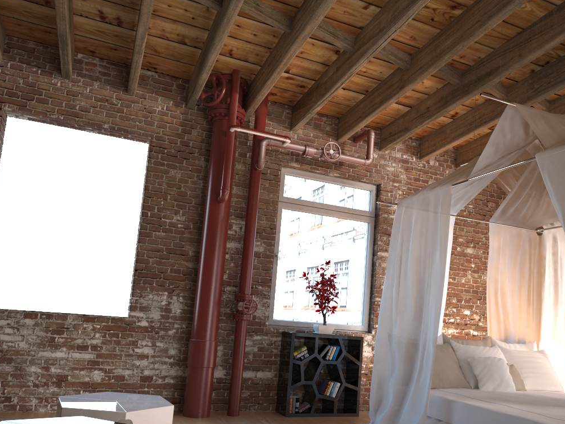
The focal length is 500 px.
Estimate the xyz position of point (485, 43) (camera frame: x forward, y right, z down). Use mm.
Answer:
(4406, 1764, -1459)

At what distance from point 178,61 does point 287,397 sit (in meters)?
3.50

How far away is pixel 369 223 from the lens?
6032 mm

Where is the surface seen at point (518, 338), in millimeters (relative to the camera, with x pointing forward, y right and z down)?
(4825, 2387, 1271)

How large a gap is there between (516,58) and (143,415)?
3912 mm

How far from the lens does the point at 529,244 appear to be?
201 inches

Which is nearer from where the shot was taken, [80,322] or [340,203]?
[80,322]

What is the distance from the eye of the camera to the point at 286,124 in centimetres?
576

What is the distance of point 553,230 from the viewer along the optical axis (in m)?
5.00

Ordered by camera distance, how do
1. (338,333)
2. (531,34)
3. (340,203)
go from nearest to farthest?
(531,34), (338,333), (340,203)

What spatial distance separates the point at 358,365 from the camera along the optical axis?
526cm

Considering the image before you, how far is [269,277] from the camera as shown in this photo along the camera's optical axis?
212 inches

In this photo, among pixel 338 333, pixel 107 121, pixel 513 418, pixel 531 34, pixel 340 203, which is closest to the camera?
pixel 513 418

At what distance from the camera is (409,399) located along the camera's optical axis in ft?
12.3

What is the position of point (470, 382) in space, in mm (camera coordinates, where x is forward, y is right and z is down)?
(4111, 1626, 1461)

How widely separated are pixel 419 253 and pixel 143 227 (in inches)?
106

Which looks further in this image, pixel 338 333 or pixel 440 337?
pixel 338 333

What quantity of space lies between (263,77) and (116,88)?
1483 mm

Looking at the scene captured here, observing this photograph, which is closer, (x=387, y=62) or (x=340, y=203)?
(x=387, y=62)

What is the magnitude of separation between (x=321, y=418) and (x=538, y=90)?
150 inches

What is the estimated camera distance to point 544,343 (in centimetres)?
494

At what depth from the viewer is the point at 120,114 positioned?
16.8ft

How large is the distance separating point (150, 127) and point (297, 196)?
1735mm
